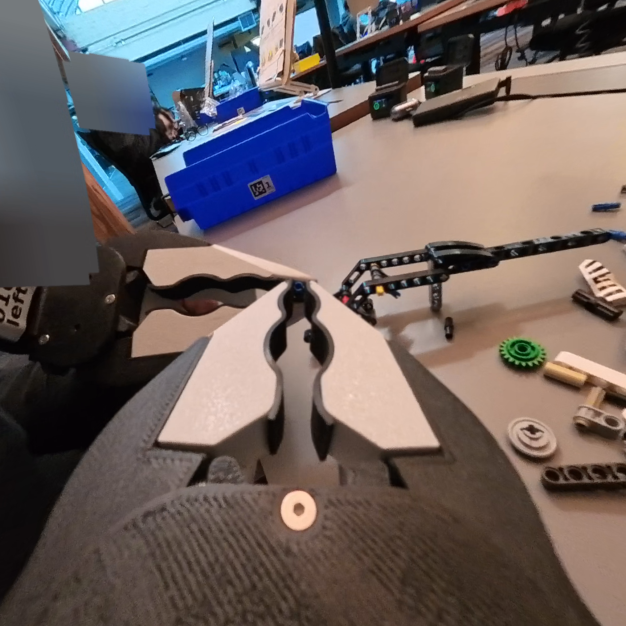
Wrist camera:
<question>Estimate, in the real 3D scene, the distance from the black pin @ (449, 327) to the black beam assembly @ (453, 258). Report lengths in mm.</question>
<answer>About 47 mm, straight-line.</answer>
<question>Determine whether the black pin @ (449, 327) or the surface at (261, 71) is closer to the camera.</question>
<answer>Going with the black pin @ (449, 327).</answer>
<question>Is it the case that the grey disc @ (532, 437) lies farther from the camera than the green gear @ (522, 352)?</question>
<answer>no</answer>
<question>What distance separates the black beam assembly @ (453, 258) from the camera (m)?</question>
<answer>I'd say 0.192 m.</answer>
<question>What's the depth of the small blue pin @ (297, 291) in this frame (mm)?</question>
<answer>Depth: 126 mm.</answer>
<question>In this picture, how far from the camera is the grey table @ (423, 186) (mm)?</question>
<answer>Somewhere near 374 mm.</answer>
